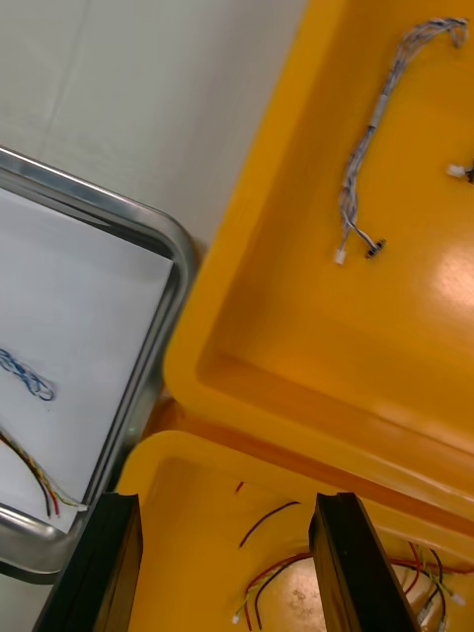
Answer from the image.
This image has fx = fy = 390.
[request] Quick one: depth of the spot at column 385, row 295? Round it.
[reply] 25cm.
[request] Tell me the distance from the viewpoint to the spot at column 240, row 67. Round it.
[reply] 24cm.
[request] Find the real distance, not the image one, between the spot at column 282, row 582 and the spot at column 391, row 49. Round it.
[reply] 37cm.
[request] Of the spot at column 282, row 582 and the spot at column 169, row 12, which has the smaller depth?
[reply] The spot at column 169, row 12.
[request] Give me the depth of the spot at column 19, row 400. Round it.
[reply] 27cm.
